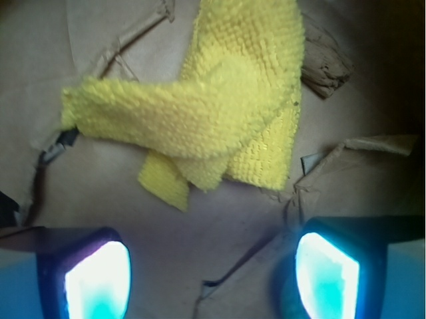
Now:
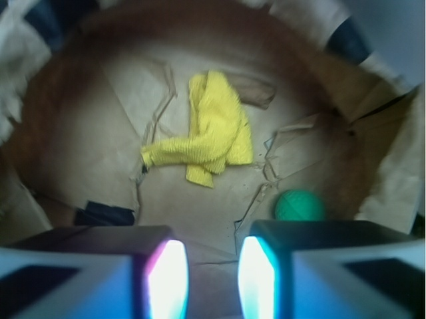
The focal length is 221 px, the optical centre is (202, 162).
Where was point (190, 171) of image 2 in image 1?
[148, 168]
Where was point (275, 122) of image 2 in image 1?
[331, 129]
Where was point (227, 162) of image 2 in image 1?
[228, 173]
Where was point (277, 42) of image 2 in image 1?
out of view
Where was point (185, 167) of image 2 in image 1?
[144, 156]
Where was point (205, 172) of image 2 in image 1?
[177, 179]
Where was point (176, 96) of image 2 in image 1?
[170, 19]
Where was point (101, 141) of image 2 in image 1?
[9, 62]
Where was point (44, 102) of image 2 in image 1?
out of view
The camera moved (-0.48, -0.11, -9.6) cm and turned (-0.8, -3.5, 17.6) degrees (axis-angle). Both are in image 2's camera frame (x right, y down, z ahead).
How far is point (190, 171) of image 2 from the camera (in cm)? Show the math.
Match in image 1: (148, 168)
Lens distortion: small
With the camera's turn undone = (148, 168) rotated by (0.8, 3.5, -17.6) degrees = (166, 179)
Shift in x = 166 − 190 = -24 px
Pixels from centre = 166 − 202 = -36 px
Depth = (focal length × move right − pixels from centre × move ahead) ÷ shift = (221 × (-0.48) − (-36) × (-9.6)) ÷ (-24) = (-106.08 − 345.6) ÷ (-24) = -451.68 ÷ (-24) = 18.8 cm
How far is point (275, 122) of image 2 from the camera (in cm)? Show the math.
Match in image 1: (331, 129)
Lens distortion: small
With the camera's turn undone = (331, 129) rotated by (0.8, 3.5, -17.6) degrees = (333, 83)
Shift in x = 333 − 275 = 58 px
Pixels from centre = 333 − 202 = 131 px
Depth = (focal length × move right − pixels from centre × move ahead) ÷ shift = (221 × (-0.48) − 131 × (-9.6)) ÷ 58 = (-106.08 − (-1257.6)) ÷ 58 = 1151.52 ÷ 58 = 19.9 cm
